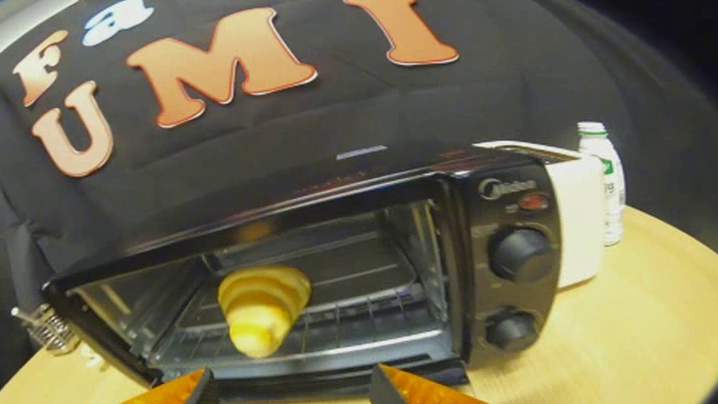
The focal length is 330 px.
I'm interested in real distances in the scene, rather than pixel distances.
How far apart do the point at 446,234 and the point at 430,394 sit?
0.094 meters

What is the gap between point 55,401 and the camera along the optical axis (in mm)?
255

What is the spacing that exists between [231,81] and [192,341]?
2.591 ft

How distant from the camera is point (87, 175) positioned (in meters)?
0.869

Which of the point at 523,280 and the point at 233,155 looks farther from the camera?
the point at 233,155

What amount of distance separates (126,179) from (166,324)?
2.877 feet

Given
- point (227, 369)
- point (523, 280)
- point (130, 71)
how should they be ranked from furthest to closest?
point (130, 71) > point (227, 369) > point (523, 280)

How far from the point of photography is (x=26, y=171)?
81.4 centimetres

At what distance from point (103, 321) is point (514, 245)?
0.315 meters

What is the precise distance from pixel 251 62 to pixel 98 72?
51.9cm

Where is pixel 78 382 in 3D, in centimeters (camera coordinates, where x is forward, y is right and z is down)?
(30.9, -46.7, 33.3)

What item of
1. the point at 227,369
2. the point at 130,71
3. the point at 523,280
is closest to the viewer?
the point at 523,280

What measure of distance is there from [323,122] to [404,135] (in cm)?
22.4

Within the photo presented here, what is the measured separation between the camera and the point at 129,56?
0.720m

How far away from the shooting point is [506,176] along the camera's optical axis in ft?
0.506

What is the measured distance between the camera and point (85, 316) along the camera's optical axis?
0.182m

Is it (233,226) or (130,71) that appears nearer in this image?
(233,226)

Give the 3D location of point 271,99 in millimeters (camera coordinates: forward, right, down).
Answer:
(833, -219, -331)

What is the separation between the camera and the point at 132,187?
91.0 cm

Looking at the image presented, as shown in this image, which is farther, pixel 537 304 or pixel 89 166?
pixel 89 166

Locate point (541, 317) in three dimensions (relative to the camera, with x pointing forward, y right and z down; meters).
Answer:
(0.189, 0.133, 0.082)

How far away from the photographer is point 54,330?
1.326ft

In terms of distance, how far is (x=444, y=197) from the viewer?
16.1 centimetres
